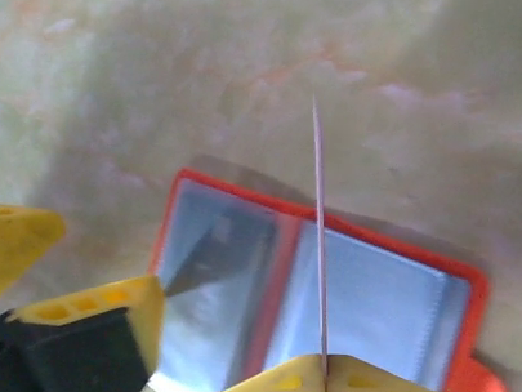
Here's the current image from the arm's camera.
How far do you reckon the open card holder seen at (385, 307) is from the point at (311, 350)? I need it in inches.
About 1.4 inches
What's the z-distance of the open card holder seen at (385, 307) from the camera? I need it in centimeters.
About 18.2 centimeters
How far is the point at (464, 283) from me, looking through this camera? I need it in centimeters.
About 16.9 centimeters
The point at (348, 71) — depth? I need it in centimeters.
About 20.4 centimeters
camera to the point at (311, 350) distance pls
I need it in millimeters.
About 199 millimeters
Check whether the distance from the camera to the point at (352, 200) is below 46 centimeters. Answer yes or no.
Yes
